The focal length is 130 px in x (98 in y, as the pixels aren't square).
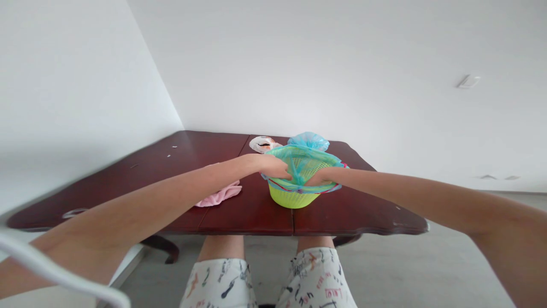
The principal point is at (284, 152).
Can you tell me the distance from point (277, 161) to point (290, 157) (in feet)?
0.485

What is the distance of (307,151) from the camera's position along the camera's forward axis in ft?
1.704

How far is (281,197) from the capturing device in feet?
1.619

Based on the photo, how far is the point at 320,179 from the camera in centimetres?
36.7

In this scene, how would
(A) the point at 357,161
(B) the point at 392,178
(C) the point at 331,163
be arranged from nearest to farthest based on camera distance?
(B) the point at 392,178
(C) the point at 331,163
(A) the point at 357,161

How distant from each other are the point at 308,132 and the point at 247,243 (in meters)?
0.964

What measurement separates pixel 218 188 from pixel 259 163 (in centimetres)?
10.4

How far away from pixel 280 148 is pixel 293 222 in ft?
1.117

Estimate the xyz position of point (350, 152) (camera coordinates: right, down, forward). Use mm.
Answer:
(510, 2, 1029)

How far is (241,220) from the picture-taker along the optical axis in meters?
0.428

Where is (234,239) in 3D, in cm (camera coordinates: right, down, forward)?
(-19.4, 44.5, 50.8)

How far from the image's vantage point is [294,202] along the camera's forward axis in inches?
19.32

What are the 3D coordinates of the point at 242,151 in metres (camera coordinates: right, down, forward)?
(-0.264, -0.005, 0.837)

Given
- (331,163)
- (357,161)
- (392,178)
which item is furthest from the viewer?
(357,161)

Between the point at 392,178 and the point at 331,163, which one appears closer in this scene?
the point at 392,178

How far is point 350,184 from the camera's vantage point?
1.057 feet

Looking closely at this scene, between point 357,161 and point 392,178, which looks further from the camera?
point 357,161

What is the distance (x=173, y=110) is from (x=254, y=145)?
719 millimetres

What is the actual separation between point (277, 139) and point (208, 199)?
797 millimetres

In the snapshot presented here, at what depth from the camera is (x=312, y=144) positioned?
28.48 inches

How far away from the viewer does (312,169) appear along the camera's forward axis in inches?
21.85

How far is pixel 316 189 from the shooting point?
325 millimetres
